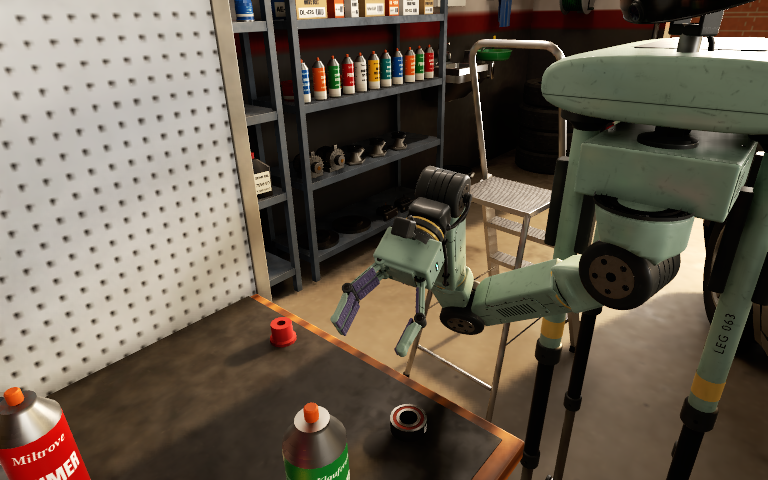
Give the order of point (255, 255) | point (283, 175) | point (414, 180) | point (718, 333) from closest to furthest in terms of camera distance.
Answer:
1. point (718, 333)
2. point (255, 255)
3. point (283, 175)
4. point (414, 180)

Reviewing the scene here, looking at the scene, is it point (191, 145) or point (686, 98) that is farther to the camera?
point (191, 145)

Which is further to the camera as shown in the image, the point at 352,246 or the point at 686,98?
the point at 352,246

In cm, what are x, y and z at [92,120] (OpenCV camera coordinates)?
(-42.9, -17.6, 71.1)

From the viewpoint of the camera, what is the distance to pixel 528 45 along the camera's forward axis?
145.6 centimetres

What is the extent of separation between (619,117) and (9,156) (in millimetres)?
840

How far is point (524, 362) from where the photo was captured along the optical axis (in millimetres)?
2093

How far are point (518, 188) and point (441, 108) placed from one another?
1599mm

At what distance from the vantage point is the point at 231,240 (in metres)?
0.953

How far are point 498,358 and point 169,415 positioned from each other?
121.7 cm

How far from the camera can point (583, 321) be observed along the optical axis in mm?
1212

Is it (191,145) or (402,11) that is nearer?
(191,145)

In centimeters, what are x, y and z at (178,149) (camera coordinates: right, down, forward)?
(-35.0, -15.4, 82.2)

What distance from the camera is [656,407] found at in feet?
6.048

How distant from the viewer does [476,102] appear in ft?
5.643

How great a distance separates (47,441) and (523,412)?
1665 mm

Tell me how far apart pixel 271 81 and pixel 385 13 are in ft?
2.917

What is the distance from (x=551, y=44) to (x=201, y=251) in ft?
3.741

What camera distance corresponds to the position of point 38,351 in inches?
29.07

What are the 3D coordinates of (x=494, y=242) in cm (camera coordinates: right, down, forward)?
(49.1, 1.1, 214.6)

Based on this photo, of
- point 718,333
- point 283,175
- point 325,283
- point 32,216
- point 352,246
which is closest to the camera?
point 32,216

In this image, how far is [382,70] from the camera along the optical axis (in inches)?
109.42

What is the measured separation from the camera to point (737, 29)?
859.8 cm
